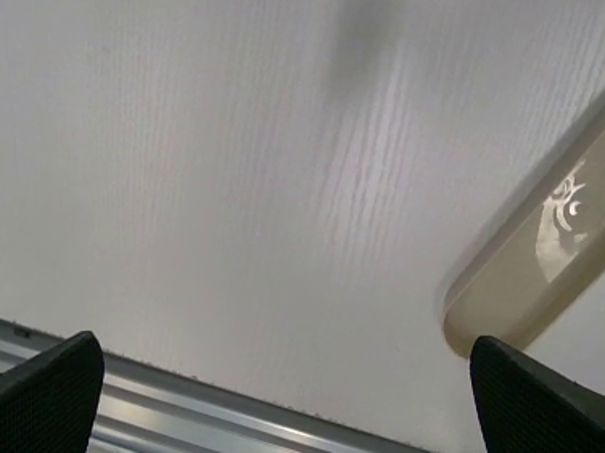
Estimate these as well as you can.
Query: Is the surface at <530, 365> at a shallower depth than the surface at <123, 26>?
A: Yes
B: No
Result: A
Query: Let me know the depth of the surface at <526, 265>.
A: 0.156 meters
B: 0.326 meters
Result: B
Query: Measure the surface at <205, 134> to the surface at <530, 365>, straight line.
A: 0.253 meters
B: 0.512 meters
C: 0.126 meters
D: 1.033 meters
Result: A
